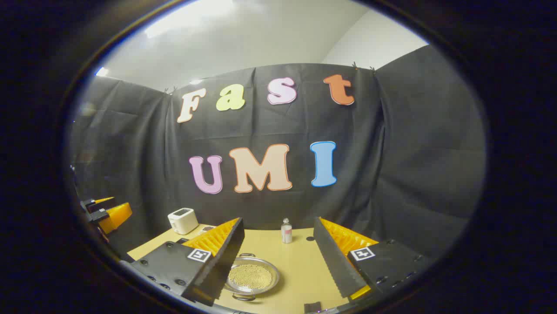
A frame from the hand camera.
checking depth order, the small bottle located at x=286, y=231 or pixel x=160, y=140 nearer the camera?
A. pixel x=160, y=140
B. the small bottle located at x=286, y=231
B.
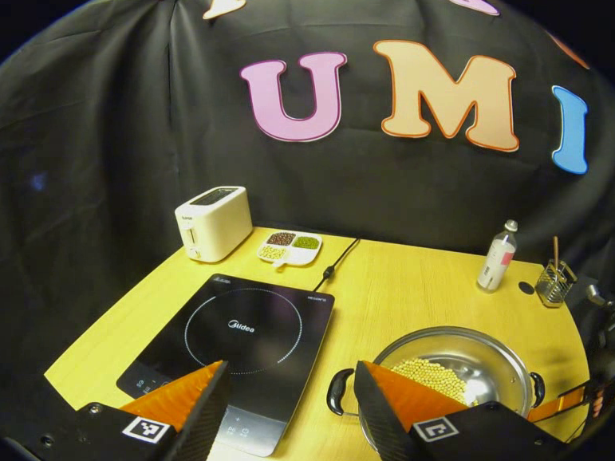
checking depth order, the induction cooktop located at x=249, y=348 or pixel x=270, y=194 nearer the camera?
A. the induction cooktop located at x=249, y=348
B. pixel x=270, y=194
A.
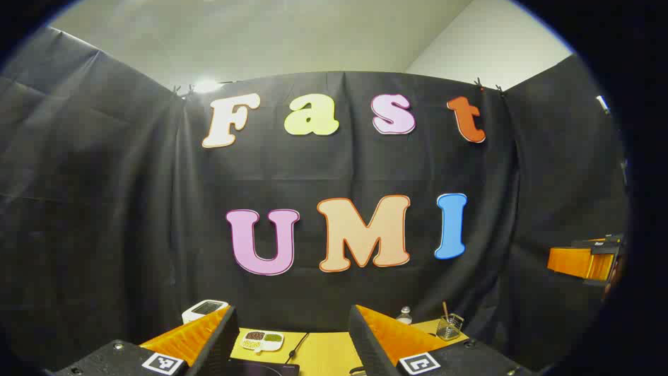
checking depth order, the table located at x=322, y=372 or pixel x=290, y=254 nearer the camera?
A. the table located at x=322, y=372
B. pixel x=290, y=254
A.
